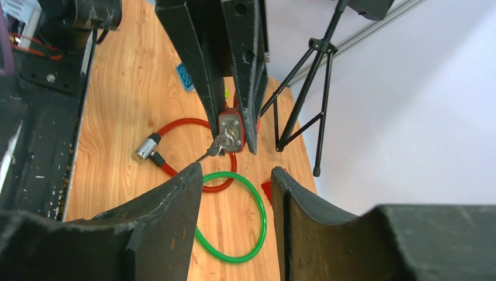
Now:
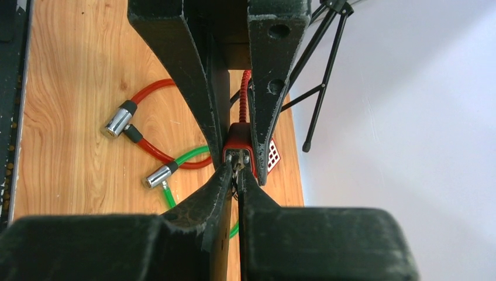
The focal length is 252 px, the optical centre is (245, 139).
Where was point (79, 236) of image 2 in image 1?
on the gripper
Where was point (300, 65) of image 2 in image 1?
[301, 99]
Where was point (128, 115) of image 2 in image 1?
[153, 143]
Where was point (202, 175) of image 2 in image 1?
[218, 198]
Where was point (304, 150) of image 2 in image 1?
[315, 174]
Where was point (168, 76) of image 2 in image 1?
[187, 117]
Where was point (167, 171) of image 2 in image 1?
hidden
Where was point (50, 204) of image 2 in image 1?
[92, 210]
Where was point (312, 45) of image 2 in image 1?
[307, 82]
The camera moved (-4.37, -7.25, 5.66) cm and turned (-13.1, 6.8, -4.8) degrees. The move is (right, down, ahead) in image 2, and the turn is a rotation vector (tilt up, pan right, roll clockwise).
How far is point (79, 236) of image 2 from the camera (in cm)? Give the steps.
In image 1: it moves with the camera, so can't triangulate
Depth by eye ≈ 3.2 cm
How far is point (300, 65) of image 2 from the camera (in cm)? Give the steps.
In image 1: (301, 99)
Lens distortion: small
Corrected for the turn = (301, 99) rotated by (13.1, -6.8, 4.8) degrees = (278, 42)
Parallax in y = 42 - 65 = -23 px
Pixels from centre = 42 - 139 = -97 px
Depth = (focal length × move down - pixels from centre × move ahead) / parallax = (252 × (-7.25) - (-97) × 5.66) / (-23) = (-1827 - (-549.02)) / (-23) = -1277.98 / (-23) = 55.6 cm
